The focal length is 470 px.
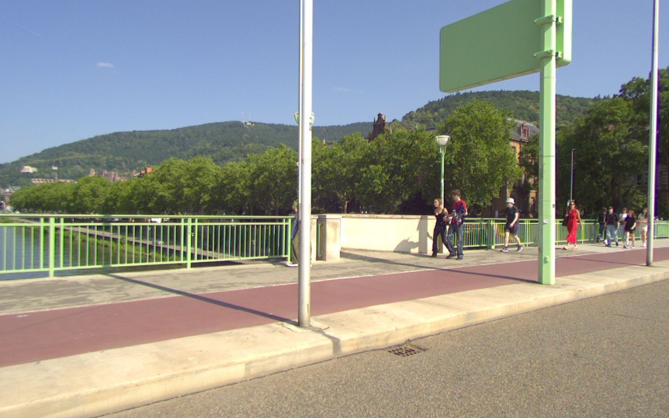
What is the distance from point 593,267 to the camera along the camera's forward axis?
1182cm

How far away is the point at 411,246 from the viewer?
556 inches

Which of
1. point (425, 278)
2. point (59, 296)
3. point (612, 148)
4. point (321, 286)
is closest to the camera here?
point (59, 296)

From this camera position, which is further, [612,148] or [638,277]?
[612,148]

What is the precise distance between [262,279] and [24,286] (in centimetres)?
369

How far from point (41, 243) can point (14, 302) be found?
1.97 metres

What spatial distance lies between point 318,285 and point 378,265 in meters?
3.09

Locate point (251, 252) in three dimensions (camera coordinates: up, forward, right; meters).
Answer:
(-0.93, 10.33, -1.86)

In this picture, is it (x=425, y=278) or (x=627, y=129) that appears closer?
(x=425, y=278)

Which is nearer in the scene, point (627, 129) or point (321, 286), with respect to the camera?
point (321, 286)

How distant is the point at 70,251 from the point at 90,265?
45 centimetres

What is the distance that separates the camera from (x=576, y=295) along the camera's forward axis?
28.6 ft

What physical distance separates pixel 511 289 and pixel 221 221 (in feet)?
19.0

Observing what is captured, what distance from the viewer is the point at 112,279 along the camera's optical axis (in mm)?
7774

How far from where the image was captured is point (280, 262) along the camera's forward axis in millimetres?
10568

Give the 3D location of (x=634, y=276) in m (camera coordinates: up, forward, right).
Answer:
(-1.43, 10.66, 6.65)

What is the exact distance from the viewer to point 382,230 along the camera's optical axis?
14.2 m

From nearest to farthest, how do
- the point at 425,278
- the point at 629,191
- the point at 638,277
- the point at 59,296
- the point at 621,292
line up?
the point at 59,296
the point at 425,278
the point at 621,292
the point at 638,277
the point at 629,191

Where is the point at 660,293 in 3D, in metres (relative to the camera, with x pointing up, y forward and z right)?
(-1.61, 9.51, 6.43)

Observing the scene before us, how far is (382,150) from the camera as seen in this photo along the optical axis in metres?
64.3

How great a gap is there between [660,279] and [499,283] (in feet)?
18.0

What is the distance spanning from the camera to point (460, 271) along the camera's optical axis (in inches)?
393

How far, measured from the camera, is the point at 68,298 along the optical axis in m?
6.23
